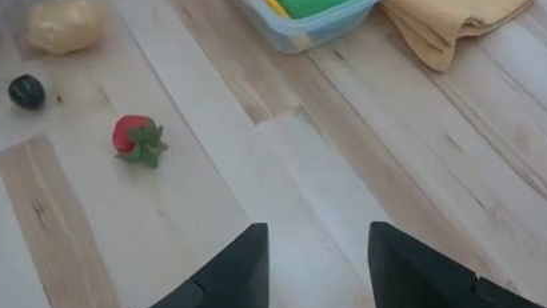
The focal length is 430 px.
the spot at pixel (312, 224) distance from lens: 12.0 inches
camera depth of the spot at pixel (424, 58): 15.0 inches
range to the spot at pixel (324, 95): 14.3 inches
